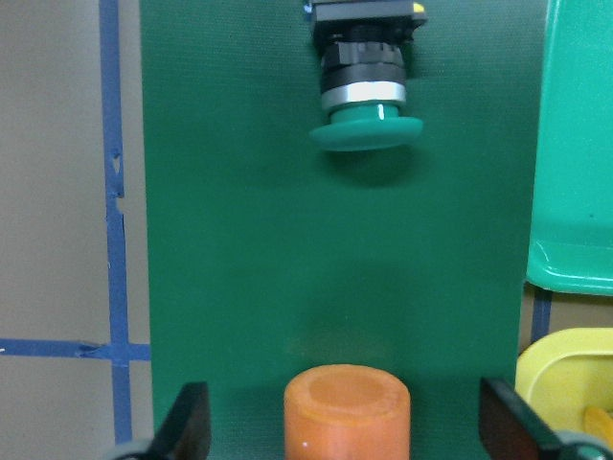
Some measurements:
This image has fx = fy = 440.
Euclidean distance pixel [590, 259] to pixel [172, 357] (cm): 21.3
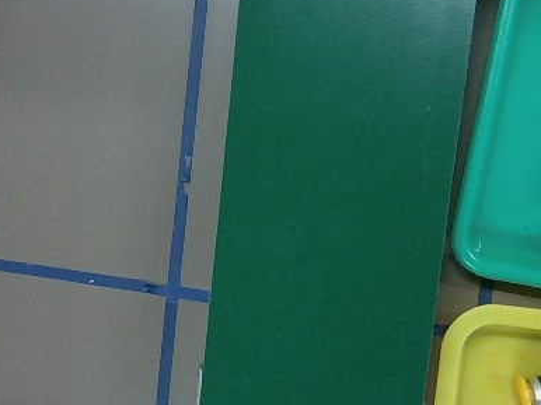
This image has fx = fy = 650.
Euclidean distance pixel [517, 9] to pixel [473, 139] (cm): 9.6
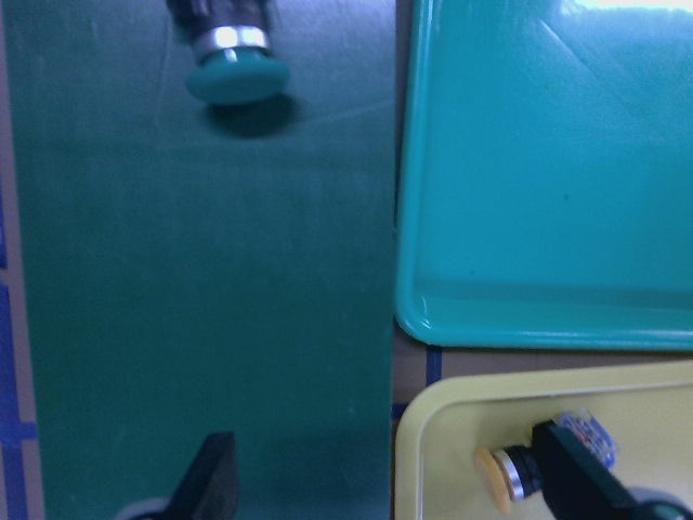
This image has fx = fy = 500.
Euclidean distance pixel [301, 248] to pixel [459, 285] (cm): 12.3
